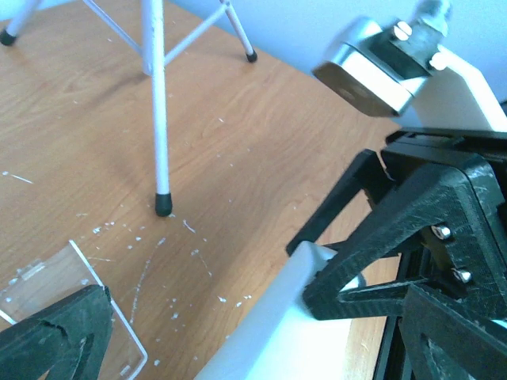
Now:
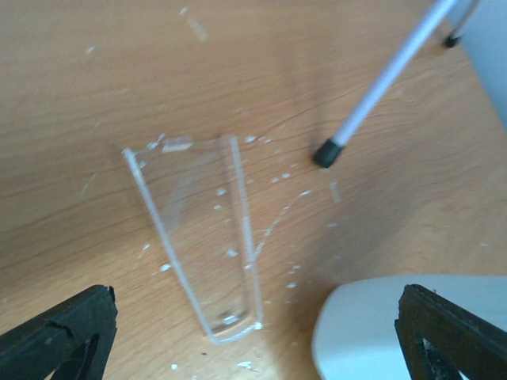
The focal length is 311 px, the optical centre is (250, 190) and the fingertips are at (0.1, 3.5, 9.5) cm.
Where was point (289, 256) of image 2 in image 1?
[164, 295]
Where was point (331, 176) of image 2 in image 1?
[180, 216]
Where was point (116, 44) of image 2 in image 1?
out of view
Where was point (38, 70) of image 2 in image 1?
out of view
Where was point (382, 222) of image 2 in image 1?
[242, 225]
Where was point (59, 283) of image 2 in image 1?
out of view
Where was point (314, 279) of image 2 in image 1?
[194, 301]
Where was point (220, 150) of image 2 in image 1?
[71, 253]
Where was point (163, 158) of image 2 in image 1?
[26, 285]
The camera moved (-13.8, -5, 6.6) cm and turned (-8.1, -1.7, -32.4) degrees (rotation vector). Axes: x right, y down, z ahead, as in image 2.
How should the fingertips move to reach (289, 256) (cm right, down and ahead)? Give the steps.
Match in image 1: (164, 295)
Lens distortion: small
Corrected for the turn = (164, 295) rotated by (8.1, 1.7, 32.4) degrees = (146, 193)
Parallax in x = 146 - 289 = -143 px
Pixels from centre = 146 - 250 = -104 px
Depth = (focal length × move right - pixels from centre × move ahead) / parallax = (311 × (-13.8) - (-104) × 6.6) / (-143) = (-4291.8 - (-686.4)) / (-143) = -3605.4 / (-143) = 25.2 cm
Right of the camera = (x - centre x) × depth / focal length = (289 - 250) × 25.2 / 311 = 3.2 cm
Down from the camera = (y - centre y) × depth / focal length = (256 - 190) × 25.2 / 311 = 5.3 cm
Offset = (right, down, depth) - fingertips = (3.2, 5.3, 25.2) - (0.1, 3.5, 9.5) = (3.1, 1.8, 15.7) cm
Between the fingers? no
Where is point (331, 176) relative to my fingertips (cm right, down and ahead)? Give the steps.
Match in image 1: (180, 216)
Lens distortion: small
Corrected for the turn = (180, 216) rotated by (8.1, 1.7, 32.4) degrees = (198, 135)
Parallax in x = 198 - 331 = -133 px
Pixels from centre = 198 - 250 = -52 px
Depth = (focal length × move right - pixels from centre × move ahead) / parallax = (311 × (-13.8) - (-52) × 6.6) / (-133) = (-4291.8 - (-343.2)) / (-133) = -3948.6 / (-133) = 29.7 cm
Right of the camera = (x - centre x) × depth / focal length = (331 - 250) × 29.7 / 311 = 7.7 cm
Down from the camera = (y - centre y) × depth / focal length = (176 - 190) × 29.7 / 311 = -1.3 cm
Offset = (right, down, depth) - fingertips = (7.7, -1.3, 29.7) - (0.1, 3.5, 9.5) = (7.6, -4.8, 20.2) cm
Between the fingers? no
